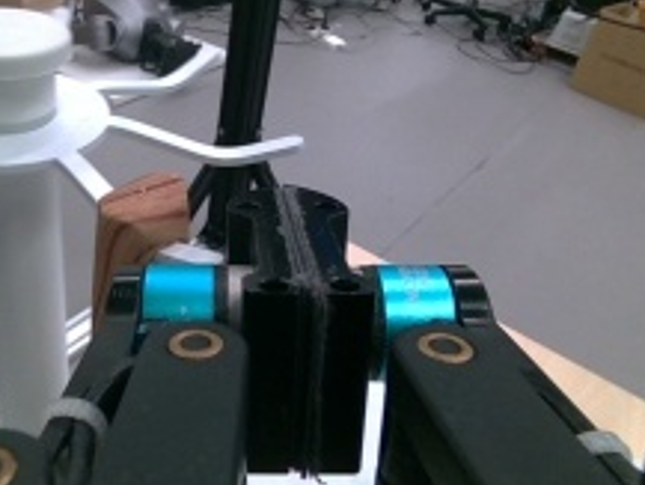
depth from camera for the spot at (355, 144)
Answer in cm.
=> 236
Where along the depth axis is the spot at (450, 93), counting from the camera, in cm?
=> 288
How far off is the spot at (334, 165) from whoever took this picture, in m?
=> 2.22
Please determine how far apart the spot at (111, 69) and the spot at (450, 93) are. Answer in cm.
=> 144
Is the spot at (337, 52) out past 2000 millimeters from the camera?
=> Yep.
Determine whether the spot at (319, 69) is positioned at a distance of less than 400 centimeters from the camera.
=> Yep.
